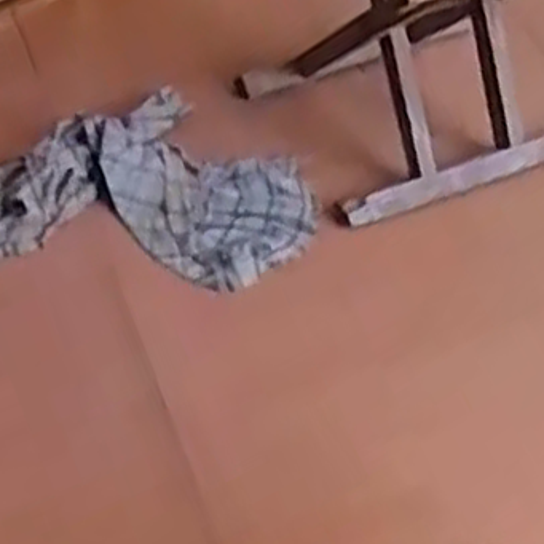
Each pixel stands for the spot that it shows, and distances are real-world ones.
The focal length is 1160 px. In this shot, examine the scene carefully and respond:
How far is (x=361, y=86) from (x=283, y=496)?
1.699ft

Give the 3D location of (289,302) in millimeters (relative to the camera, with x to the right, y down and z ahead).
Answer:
(17, 29, 1121)

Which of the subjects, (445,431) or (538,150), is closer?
(445,431)

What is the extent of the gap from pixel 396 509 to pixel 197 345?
23.8 cm

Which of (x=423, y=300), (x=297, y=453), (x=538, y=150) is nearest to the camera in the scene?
(x=297, y=453)

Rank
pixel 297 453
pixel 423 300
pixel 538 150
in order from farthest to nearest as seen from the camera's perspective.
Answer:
1. pixel 538 150
2. pixel 423 300
3. pixel 297 453

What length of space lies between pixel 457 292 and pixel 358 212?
0.482 feet

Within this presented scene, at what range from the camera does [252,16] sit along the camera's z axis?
146.0 centimetres

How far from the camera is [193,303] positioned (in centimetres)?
111.4

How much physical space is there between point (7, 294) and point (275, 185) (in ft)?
0.984

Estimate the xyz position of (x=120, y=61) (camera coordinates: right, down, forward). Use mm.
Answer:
(-182, -253, 1399)

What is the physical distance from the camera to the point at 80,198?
1.162m

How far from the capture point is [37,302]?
3.627 feet

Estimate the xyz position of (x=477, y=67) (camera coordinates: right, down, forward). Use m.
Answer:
(0.226, -0.225, 1.288)

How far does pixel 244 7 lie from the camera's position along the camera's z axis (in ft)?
4.809

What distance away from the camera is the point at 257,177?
4.014 feet

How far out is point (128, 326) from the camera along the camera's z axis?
3.482ft

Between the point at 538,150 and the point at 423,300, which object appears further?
the point at 538,150

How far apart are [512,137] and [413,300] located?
0.263 m

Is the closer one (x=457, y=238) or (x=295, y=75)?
(x=457, y=238)

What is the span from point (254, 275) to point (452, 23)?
38.2 centimetres

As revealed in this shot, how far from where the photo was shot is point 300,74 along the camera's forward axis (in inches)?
51.33

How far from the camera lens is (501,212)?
119.9cm
